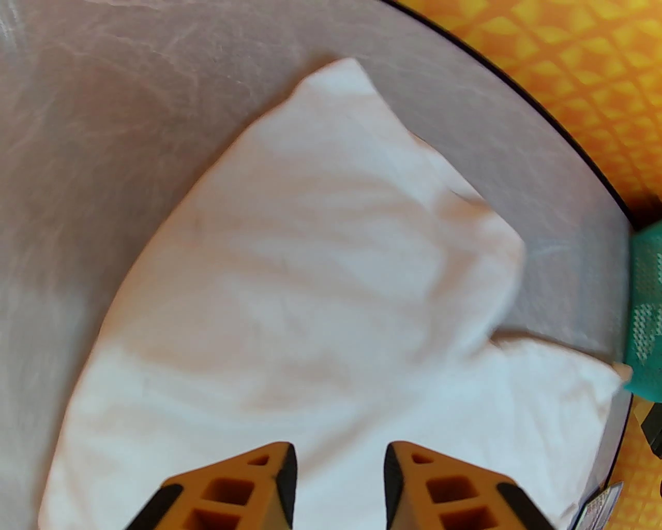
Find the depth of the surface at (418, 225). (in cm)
About 21.0 cm

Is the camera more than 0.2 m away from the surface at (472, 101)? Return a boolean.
True

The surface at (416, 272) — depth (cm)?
About 20.8 cm

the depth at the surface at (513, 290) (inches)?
About 10.0 in

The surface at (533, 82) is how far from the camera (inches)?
About 11.0 in

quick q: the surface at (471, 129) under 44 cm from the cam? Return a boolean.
True

